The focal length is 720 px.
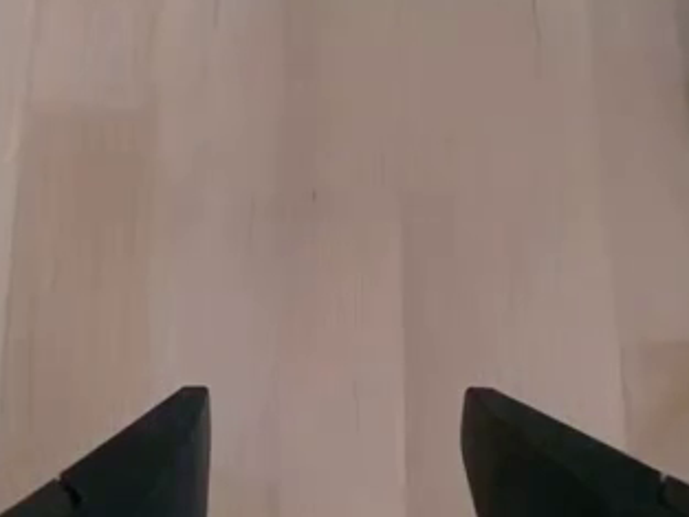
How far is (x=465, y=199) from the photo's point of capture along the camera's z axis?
0.293m

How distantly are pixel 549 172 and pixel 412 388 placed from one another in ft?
0.365

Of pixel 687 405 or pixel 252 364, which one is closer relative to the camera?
pixel 252 364

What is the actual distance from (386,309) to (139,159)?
0.349 ft

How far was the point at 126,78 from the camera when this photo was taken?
263 mm

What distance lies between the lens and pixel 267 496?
0.240m

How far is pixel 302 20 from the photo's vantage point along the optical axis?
0.292 m

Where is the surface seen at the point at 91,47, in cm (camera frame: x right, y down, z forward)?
(-9.4, -7.8, 26.2)

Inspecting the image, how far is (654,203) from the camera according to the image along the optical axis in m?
0.321

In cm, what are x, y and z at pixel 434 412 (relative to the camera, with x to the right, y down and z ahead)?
(3.3, 5.7, 26.6)

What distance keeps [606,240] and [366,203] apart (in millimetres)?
105

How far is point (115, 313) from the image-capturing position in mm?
240

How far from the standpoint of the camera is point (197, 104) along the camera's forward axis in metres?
0.269

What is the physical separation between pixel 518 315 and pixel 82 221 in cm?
16.9

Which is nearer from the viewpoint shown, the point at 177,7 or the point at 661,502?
the point at 661,502

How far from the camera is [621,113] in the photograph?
0.328 meters

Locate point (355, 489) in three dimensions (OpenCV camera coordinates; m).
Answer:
(0.004, 0.082, 0.250)

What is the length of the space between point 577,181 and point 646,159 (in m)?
0.037

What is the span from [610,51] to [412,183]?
0.121 metres

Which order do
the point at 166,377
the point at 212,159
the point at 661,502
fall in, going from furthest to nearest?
the point at 212,159
the point at 166,377
the point at 661,502

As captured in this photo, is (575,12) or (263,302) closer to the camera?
(263,302)

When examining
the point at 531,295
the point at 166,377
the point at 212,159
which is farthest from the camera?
the point at 531,295

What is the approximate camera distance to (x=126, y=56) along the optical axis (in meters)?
0.265
